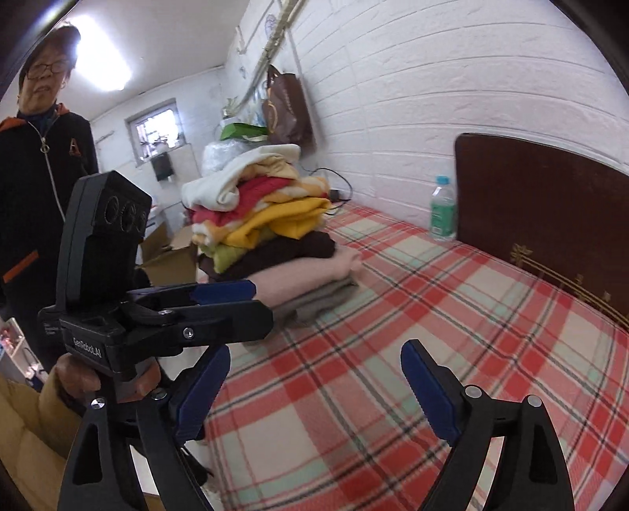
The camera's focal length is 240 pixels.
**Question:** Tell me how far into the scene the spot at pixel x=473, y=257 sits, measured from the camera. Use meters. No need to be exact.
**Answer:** 0.42 meters

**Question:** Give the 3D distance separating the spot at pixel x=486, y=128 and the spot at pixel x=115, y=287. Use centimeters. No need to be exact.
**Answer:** 59 centimeters

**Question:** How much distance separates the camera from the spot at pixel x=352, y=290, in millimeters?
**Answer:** 432 millimeters

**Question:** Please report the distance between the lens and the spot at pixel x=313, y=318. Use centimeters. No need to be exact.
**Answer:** 40 centimeters

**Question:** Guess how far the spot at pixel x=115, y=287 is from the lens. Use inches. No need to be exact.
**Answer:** 4 inches

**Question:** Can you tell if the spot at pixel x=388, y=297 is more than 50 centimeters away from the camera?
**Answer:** nope

